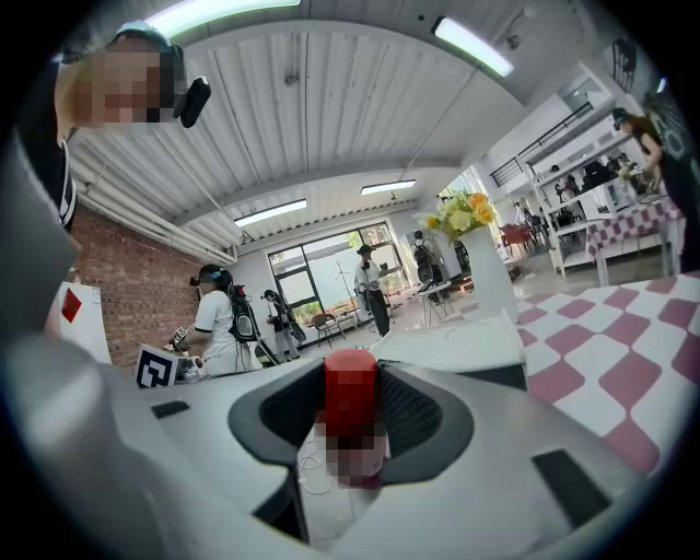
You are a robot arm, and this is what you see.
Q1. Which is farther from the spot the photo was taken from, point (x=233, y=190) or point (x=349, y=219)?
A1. point (x=349, y=219)

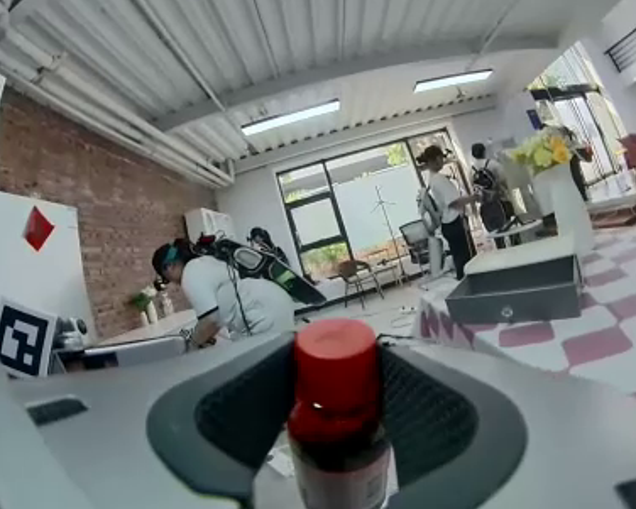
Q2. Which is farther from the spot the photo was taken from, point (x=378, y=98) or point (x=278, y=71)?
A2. point (x=378, y=98)

